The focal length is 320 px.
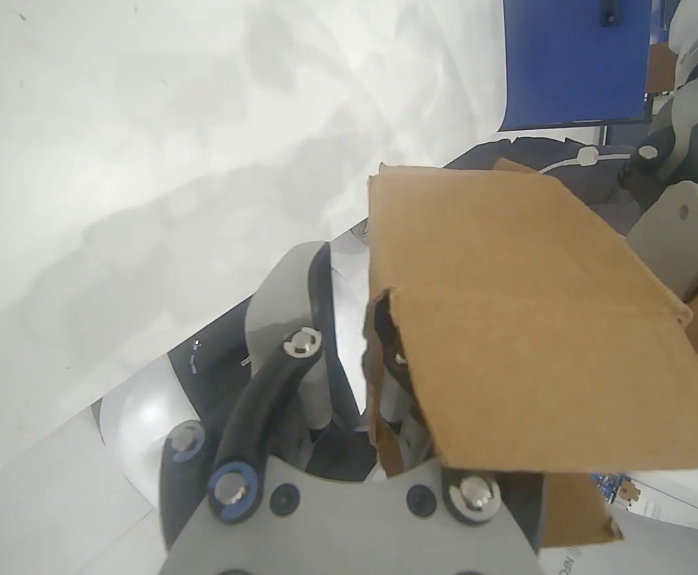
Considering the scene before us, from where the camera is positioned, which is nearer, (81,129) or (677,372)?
(677,372)

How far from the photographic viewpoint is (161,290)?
0.214m

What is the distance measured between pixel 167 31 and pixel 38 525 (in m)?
1.046

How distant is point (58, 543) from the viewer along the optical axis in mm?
720

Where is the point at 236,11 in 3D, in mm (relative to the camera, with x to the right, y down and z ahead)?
(-76, -185, 203)

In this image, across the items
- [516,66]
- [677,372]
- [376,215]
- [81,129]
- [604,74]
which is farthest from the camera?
[516,66]

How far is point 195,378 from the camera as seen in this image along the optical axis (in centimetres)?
59.2

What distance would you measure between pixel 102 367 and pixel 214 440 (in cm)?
17.8

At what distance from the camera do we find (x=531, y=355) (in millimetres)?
69

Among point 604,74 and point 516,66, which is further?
point 516,66

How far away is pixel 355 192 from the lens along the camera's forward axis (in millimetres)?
316

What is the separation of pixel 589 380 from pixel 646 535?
0.362m

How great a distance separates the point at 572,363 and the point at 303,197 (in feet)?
0.802

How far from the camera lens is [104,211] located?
0.599 feet

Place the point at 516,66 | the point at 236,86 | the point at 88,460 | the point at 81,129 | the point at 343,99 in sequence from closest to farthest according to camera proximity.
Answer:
the point at 81,129 → the point at 236,86 → the point at 343,99 → the point at 516,66 → the point at 88,460

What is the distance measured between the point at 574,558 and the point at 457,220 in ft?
1.134

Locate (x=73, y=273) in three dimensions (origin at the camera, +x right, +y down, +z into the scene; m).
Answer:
(-0.156, -0.008, 0.179)

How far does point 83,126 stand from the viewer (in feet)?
0.545

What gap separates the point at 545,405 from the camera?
0.063 meters

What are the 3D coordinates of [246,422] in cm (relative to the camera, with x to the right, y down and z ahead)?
(-2.3, 3.0, 7.2)

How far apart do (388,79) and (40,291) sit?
0.329 metres

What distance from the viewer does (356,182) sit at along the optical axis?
314 mm

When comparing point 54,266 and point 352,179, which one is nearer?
point 54,266
